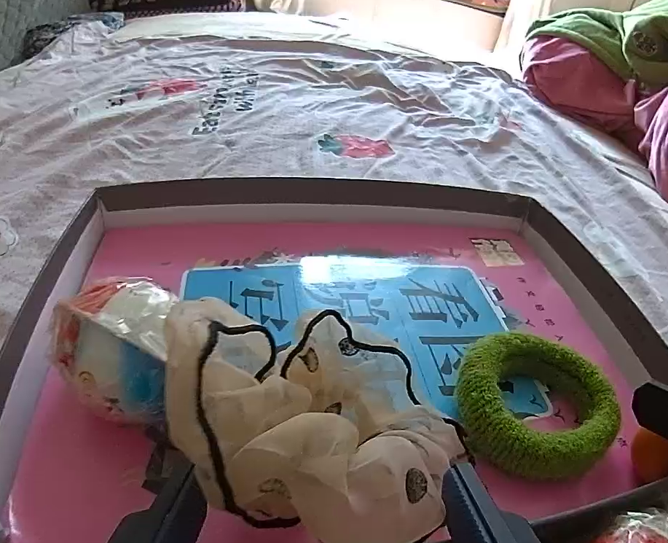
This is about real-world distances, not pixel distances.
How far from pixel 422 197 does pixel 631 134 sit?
70.4 cm

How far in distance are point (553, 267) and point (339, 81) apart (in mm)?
447

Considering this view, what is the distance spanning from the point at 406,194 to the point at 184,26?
3.695 feet

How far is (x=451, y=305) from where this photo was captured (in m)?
0.237

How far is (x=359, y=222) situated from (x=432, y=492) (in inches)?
8.25

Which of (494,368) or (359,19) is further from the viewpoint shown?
(359,19)

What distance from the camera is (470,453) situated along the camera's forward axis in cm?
15.8

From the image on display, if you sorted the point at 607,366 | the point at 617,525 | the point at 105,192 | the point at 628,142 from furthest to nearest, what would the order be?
the point at 628,142
the point at 105,192
the point at 607,366
the point at 617,525

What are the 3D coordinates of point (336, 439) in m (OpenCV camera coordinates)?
(0.001, 0.040, 0.102)

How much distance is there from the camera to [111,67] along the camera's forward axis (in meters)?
0.588

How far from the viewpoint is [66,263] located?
0.206 m

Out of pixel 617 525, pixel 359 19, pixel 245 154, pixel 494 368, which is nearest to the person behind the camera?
pixel 617 525

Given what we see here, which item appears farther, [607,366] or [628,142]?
[628,142]

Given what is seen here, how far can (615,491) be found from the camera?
0.480 ft

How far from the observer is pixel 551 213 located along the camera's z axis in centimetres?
29.2

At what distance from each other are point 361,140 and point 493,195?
0.559ft

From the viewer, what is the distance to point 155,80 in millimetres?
536

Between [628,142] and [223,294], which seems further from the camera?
[628,142]

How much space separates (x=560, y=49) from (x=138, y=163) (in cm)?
89.5

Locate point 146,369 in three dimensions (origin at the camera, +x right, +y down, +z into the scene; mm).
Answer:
(-59, 29, 131)

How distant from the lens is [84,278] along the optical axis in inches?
8.80

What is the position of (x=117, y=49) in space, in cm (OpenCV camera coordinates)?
(-39.5, -43.6, 70.7)

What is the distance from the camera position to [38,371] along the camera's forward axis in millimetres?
162
